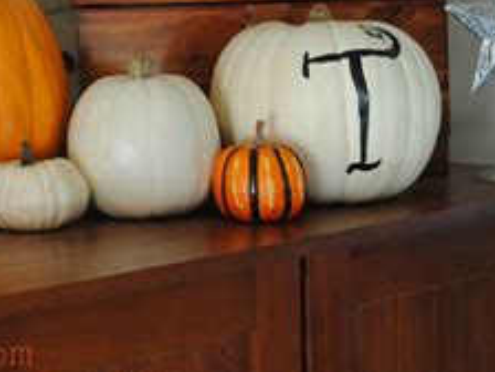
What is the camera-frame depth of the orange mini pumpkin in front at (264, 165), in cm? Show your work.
Edge pixels: (258, 120), (258, 223)
True size across the view ≈ 11.6 cm
Size in the image = 223 − 120 = 103 px
Focal length ≈ 1330 px
Depth = focal length × true size ÷ size in the image = 1330 × 11.6 ÷ 103 = 149.8 cm
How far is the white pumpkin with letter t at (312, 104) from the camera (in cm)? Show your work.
Edge pixels: (211, 102), (442, 102)
True size across the view ≈ 27.5 cm
Size in the image = 442 − 211 = 231 px
Depth = focal length × true size ÷ size in the image = 1330 × 27.5 ÷ 231 = 158.3 cm
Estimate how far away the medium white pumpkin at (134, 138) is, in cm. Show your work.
Edge pixels: (143, 58), (143, 218)
True size across the view ≈ 18.2 cm
Size in the image = 218 − 58 = 160 px
Depth = focal length × true size ÷ size in the image = 1330 × 18.2 ÷ 160 = 151.3 cm
